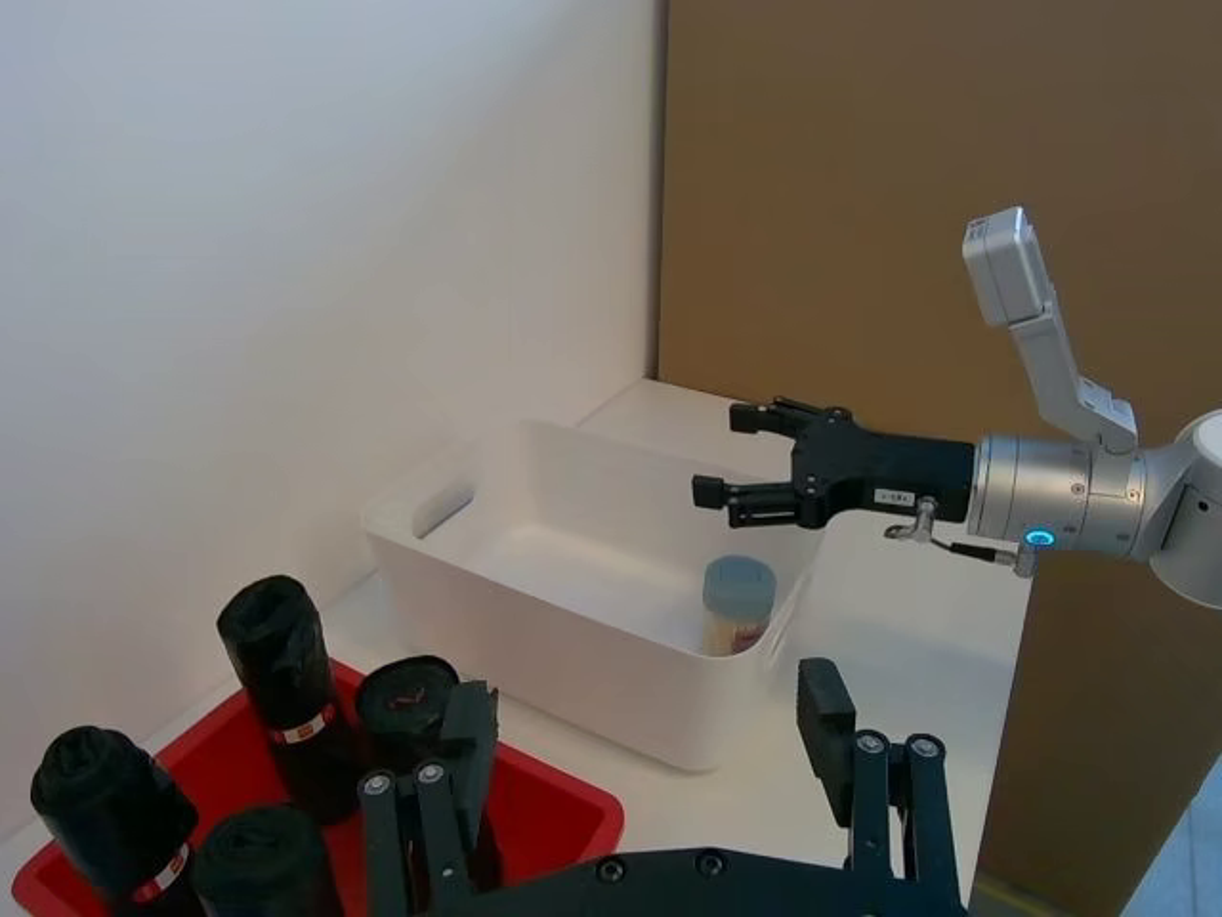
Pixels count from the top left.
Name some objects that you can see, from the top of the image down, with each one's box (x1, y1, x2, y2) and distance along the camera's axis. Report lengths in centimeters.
- white plastic bin: [365, 422, 819, 770]; 65.0 cm
- jar with blue lid: [703, 556, 777, 655]; 49.9 cm
- black plastic bag roll: [218, 575, 365, 823]; 36.0 cm
- black plastic bag roll: [355, 655, 460, 774]; 32.0 cm
- red plastic tray: [13, 663, 622, 917]; 39.9 cm
- black plastic bag roll: [31, 726, 202, 917]; 29.8 cm
- black plastic bag roll: [191, 806, 344, 917]; 25.7 cm

